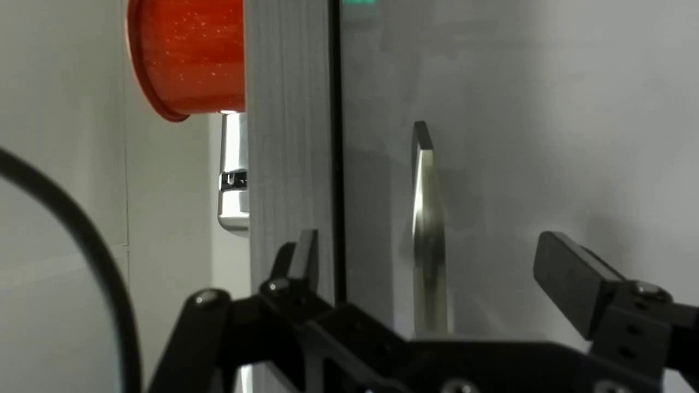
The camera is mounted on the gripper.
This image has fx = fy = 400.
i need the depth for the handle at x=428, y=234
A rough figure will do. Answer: 18 centimeters
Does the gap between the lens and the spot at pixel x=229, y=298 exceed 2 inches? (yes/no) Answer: yes
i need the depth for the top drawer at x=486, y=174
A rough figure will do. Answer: 20 centimeters
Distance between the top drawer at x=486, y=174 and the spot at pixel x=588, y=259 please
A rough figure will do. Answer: 7 centimeters
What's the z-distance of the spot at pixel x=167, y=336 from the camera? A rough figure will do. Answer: 86 centimeters
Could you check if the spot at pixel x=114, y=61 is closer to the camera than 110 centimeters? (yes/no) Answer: yes
